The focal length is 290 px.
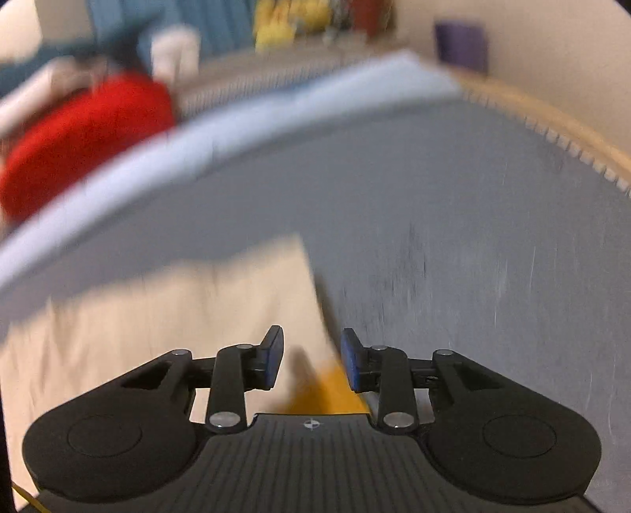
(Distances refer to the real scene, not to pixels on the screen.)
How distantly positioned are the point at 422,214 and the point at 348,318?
6.49 inches

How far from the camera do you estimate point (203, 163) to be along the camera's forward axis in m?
0.540

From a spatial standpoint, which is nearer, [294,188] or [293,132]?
[294,188]

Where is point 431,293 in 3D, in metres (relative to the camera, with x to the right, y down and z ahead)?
(0.108, 0.026, 0.259)

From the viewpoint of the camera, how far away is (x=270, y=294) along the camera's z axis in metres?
0.245

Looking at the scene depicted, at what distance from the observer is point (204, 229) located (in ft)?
1.275

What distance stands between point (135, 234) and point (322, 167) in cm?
32.2

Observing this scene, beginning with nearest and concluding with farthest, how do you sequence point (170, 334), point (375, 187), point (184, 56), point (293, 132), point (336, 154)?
point (170, 334)
point (375, 187)
point (336, 154)
point (293, 132)
point (184, 56)

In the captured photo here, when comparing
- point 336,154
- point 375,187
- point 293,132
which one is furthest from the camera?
point 293,132

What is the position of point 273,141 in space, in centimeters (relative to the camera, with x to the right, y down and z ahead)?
(-8.2, -25.2, 56.6)

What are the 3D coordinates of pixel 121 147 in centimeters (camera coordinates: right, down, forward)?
(-47.3, -28.8, 57.8)

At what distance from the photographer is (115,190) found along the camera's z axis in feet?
1.693

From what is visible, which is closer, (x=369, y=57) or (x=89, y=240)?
(x=89, y=240)

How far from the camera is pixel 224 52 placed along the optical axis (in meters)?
1.389

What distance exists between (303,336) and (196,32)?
74.49 inches

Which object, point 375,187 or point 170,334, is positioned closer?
point 170,334

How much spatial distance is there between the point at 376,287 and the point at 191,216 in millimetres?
298

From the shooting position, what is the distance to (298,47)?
0.984m

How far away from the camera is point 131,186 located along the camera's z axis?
0.518 metres

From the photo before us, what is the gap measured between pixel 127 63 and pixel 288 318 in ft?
2.997

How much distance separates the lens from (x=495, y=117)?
531 mm

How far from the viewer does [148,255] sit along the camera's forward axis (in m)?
0.372

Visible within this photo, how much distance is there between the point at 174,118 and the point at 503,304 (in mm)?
856
